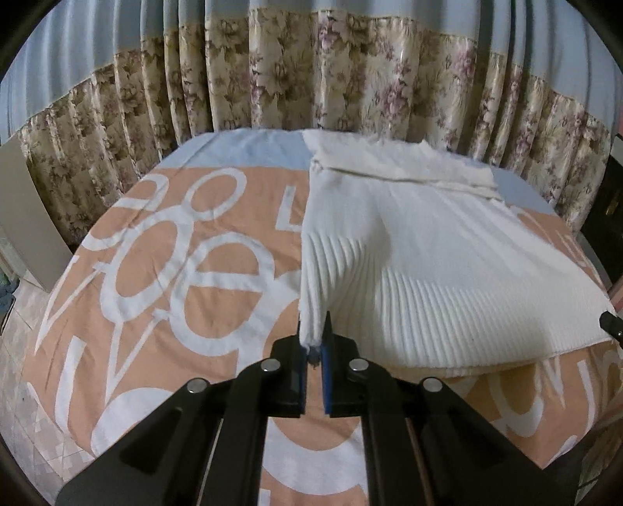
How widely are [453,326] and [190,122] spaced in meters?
0.939

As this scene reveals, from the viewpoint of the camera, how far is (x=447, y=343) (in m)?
0.136

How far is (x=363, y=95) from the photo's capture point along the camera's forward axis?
27.14 inches

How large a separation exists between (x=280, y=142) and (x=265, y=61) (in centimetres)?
33.4

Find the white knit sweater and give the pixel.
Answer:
(421,249)

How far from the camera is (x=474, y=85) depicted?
1.723 feet

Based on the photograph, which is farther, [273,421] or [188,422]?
[273,421]

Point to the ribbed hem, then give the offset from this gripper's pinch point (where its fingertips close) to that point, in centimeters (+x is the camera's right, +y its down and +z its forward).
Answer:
[428, 311], offset (8.4, 0.6, 2.3)

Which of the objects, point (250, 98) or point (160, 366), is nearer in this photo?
point (160, 366)

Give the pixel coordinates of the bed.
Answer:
(164, 273)

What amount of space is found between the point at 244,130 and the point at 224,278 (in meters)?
0.487

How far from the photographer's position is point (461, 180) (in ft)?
1.116

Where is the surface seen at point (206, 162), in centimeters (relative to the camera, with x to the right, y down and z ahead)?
(-21.4, -18.8, 42.5)

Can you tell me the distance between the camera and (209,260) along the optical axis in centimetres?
24.7

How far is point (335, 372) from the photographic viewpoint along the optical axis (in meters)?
0.078

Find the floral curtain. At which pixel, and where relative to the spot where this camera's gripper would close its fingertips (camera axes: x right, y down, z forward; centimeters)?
(273, 86), offset (-12.3, -57.0, 48.2)

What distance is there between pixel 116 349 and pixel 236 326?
0.426ft

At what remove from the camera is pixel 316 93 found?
26.56 inches

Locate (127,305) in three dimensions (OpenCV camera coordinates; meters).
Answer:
(-0.196, 0.054, 0.195)

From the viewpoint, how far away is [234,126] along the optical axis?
0.764m

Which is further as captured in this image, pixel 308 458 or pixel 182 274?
pixel 182 274
